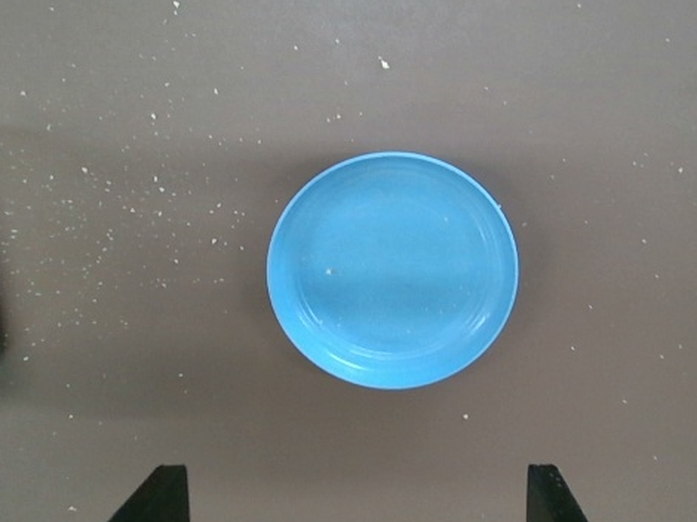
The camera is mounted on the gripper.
[request] Is the separation between pixel (629,141) and the camera under 1 m? (yes/no)
[reply] yes
[request] In this photo, does pixel (580,353) lie less than 0.24 m from the point the shot was taken from? (yes/no)
[reply] no
[request] What is the distance between the camera and pixel (362,355), in metres? No need to be exact.
[reply] 0.49
[request] Depth to pixel (657,405), please. Give it in metres. No need to be exact.
[reply] 0.51
